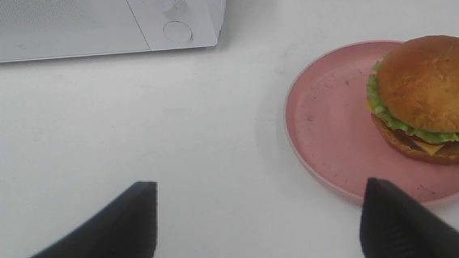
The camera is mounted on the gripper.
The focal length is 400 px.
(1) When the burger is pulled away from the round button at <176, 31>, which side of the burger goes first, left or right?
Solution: Right.
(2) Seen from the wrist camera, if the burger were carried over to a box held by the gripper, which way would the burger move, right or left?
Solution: Left.
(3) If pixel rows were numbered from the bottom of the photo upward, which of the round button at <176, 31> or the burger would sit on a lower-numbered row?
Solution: The burger.
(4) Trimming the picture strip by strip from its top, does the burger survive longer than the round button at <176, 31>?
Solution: Yes.
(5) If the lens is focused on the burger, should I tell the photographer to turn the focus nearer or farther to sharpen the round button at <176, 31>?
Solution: Farther.
